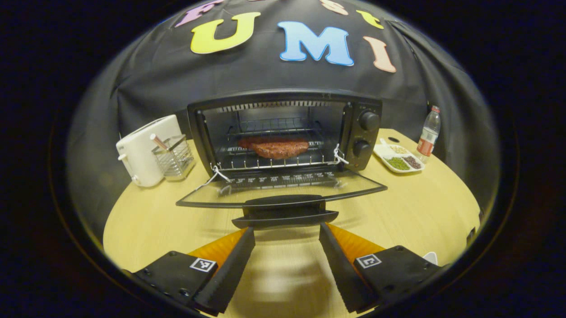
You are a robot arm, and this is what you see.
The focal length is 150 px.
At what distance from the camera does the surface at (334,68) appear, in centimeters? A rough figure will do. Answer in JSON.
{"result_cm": 52}

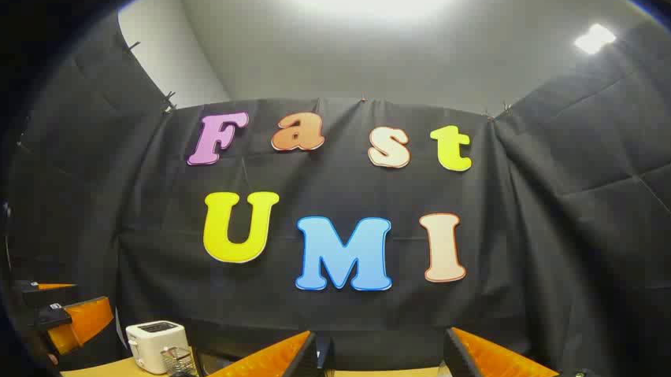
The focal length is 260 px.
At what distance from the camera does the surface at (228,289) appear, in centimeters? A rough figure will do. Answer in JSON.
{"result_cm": 82}

